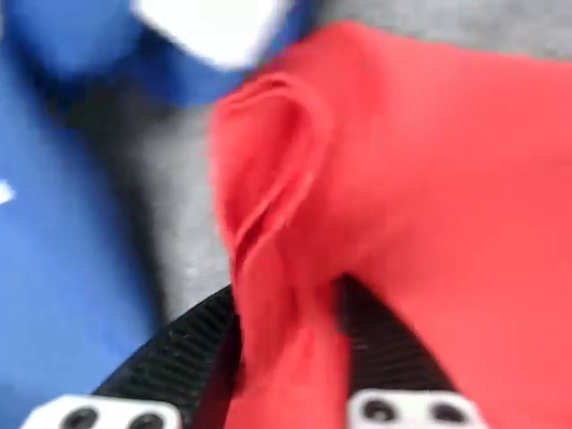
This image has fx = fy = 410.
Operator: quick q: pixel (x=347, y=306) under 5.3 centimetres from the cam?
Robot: no
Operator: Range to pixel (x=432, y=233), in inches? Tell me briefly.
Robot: The camera is separated from pixel (x=432, y=233) by 4.5 inches.
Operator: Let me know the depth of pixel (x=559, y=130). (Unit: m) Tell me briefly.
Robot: From where the picture was taken, pixel (x=559, y=130) is about 0.095 metres away.
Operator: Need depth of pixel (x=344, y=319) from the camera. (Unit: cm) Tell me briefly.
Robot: The depth of pixel (x=344, y=319) is 10.1 centimetres.
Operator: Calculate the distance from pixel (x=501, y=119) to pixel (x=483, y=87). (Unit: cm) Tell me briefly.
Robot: distance from pixel (x=501, y=119) to pixel (x=483, y=87) is roughly 0.9 centimetres
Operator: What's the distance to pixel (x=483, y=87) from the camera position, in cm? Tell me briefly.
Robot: From where the picture was taken, pixel (x=483, y=87) is about 9.8 centimetres away.
